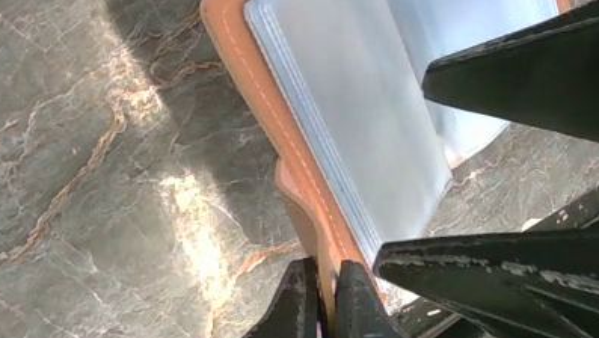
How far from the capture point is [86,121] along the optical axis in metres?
0.175

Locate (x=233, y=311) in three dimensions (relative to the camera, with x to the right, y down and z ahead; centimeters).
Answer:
(-2.1, 4.6, 21.0)

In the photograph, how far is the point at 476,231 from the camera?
0.262m

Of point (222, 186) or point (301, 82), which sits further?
point (222, 186)

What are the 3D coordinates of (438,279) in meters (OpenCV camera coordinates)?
(0.034, 0.027, 0.156)

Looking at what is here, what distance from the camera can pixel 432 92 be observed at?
0.663ft

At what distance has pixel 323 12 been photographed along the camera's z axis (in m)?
0.174

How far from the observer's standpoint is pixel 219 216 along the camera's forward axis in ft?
0.659

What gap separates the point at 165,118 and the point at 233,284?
5.8cm

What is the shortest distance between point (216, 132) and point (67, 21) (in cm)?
5.0

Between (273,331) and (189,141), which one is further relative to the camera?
(189,141)

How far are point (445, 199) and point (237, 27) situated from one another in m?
0.128

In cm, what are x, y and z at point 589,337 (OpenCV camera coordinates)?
(6.5, 3.7, 14.0)

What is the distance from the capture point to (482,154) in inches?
10.02

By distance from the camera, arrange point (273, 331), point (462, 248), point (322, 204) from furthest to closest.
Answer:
point (322, 204) > point (462, 248) > point (273, 331)

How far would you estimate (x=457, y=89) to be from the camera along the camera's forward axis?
198 millimetres

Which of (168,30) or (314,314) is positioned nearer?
(314,314)

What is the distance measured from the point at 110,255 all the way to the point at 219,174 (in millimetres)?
39

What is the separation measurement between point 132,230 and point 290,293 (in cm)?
8.3

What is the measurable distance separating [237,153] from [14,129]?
0.062 meters

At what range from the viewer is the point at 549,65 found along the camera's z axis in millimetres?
180

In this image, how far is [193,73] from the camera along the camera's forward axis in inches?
7.40

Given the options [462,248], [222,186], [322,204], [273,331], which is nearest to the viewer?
[273,331]
